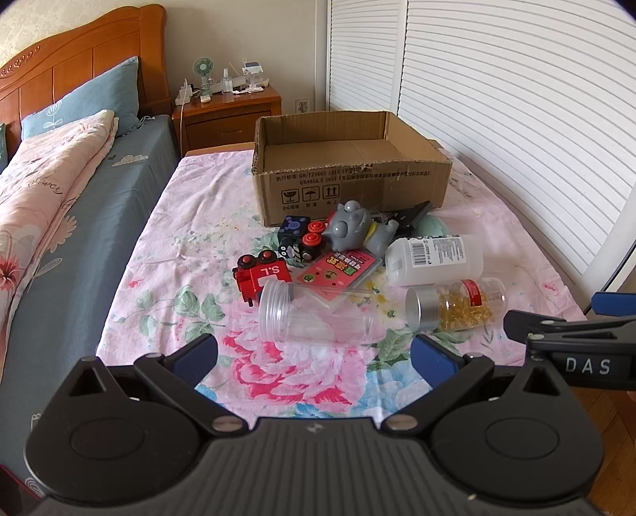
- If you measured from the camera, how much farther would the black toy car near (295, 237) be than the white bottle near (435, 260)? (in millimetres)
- About 69 mm.
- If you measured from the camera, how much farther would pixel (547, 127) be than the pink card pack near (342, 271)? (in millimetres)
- About 76 mm.
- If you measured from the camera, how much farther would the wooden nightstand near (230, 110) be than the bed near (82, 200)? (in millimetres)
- About 460 mm.
